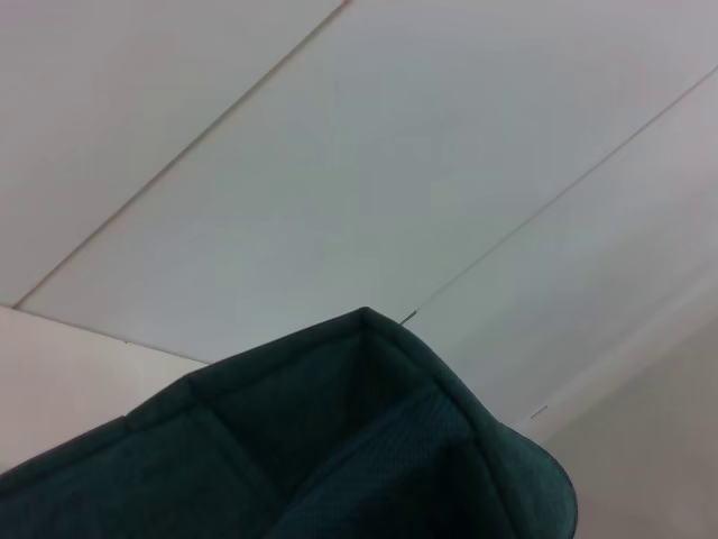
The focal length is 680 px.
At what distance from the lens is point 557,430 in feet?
5.367

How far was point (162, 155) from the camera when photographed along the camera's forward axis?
38.5cm

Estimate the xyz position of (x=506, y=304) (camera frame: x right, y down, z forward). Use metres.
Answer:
(0.187, 0.039, 0.829)

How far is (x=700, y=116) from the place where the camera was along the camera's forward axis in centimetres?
70.2

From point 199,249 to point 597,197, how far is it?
449 millimetres

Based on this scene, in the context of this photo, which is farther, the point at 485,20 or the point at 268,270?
the point at 268,270

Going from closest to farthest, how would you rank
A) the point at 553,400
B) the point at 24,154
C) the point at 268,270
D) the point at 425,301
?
1. the point at 24,154
2. the point at 268,270
3. the point at 425,301
4. the point at 553,400

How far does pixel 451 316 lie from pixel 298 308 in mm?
241

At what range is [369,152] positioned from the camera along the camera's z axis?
1.557 feet

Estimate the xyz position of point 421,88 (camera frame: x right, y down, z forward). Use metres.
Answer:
(0.046, -0.122, 0.452)

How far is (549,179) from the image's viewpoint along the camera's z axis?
638 mm

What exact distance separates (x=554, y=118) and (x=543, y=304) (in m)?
0.380

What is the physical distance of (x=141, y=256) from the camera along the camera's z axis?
0.441m

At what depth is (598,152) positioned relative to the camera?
64.8 cm

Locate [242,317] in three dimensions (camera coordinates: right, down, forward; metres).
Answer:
(-0.089, 0.036, 0.556)

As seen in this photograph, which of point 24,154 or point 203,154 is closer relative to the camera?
point 24,154

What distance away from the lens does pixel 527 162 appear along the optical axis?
59.5cm

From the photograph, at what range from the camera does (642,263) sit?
0.966 metres

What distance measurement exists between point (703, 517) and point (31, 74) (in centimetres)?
165.6

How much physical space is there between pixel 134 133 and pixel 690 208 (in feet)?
2.511

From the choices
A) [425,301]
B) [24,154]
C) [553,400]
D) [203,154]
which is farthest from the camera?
[553,400]

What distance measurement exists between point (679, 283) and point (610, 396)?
0.566 metres

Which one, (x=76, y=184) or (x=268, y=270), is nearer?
(x=76, y=184)
